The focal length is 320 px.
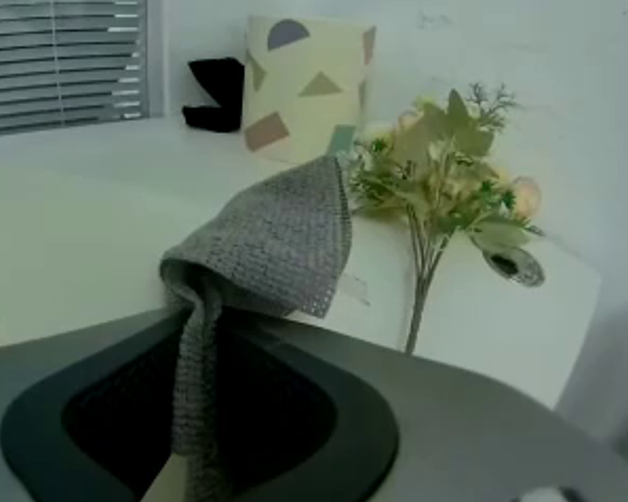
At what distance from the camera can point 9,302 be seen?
0.157 m

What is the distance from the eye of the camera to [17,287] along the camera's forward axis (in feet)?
0.549

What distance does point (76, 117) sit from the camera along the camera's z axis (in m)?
0.406

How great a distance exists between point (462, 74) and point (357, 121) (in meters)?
0.150

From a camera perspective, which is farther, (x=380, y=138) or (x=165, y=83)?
(x=165, y=83)

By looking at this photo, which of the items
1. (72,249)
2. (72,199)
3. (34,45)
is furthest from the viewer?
(34,45)

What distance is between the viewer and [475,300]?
268 millimetres

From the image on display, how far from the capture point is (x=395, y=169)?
0.977ft

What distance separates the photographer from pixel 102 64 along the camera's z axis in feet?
1.250

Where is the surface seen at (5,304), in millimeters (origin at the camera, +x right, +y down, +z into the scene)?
(-198, 52, 155)

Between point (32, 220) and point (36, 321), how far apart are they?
0.411ft

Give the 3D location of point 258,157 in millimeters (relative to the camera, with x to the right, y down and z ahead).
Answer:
(-71, -123, 406)

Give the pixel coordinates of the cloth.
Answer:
(268, 237)

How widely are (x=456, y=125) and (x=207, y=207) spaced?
0.780ft

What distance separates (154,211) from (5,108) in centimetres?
38.4

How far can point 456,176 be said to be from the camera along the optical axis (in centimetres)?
30.2

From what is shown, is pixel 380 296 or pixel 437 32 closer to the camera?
pixel 380 296

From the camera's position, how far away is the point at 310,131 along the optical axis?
1.251 ft
